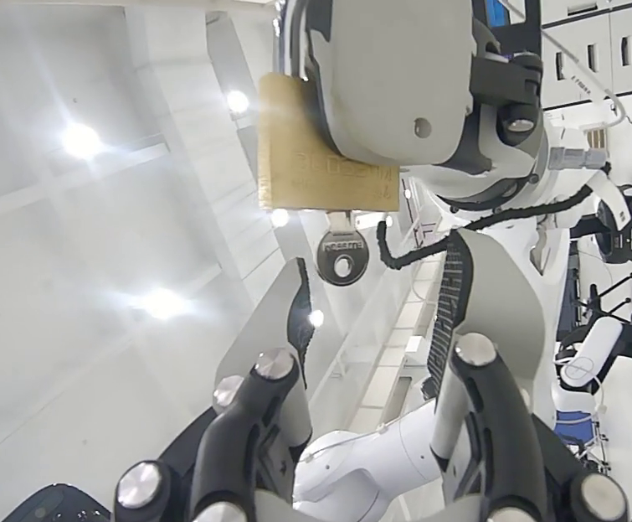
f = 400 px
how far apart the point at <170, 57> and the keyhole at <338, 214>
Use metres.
4.16 m
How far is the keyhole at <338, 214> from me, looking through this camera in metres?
0.13 m
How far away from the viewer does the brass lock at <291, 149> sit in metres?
0.12 m
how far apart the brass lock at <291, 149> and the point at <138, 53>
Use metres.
4.05 m
